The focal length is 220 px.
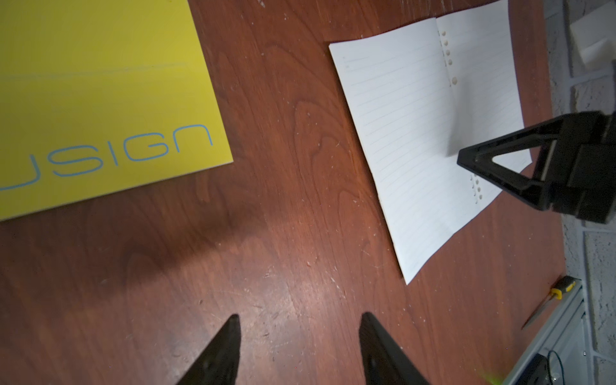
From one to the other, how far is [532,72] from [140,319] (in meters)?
0.550

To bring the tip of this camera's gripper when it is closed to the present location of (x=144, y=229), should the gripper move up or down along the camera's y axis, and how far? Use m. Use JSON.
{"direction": "up", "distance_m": 0.032}

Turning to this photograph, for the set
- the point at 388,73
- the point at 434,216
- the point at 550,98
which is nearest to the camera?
the point at 388,73

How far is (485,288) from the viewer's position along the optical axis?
0.928ft

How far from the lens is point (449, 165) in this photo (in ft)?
0.793

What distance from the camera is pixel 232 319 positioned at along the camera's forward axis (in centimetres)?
8.8

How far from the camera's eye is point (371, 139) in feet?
0.634

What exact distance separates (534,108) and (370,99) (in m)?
0.338

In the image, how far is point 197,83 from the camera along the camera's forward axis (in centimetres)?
13.2

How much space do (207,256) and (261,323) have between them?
61mm

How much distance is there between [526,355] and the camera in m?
0.336

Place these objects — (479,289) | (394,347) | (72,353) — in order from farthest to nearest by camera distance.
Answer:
(479,289)
(72,353)
(394,347)

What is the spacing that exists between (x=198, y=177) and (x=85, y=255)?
67 millimetres

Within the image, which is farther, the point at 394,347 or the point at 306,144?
the point at 306,144

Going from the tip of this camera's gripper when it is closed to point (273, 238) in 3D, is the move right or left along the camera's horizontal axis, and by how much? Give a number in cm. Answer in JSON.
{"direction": "left", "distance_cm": 2.2}

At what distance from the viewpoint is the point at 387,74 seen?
7.90 inches

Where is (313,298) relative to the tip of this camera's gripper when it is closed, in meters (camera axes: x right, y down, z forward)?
(0.007, 0.027, 0.076)

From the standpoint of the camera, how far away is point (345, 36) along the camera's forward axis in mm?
180

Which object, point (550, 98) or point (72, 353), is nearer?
point (72, 353)

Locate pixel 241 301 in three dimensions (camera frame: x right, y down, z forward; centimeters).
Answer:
(-4.3, 6.8, 14.8)

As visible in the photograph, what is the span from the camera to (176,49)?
128mm

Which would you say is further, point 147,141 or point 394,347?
point 147,141

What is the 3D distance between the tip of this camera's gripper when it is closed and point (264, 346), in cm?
8.4

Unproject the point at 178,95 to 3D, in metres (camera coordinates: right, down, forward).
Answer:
(-0.075, -0.056, 0.128)

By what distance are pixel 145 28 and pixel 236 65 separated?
0.051 meters

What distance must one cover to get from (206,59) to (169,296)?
13.9cm

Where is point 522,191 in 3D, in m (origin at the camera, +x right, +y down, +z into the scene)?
(0.183, -0.003, 0.180)
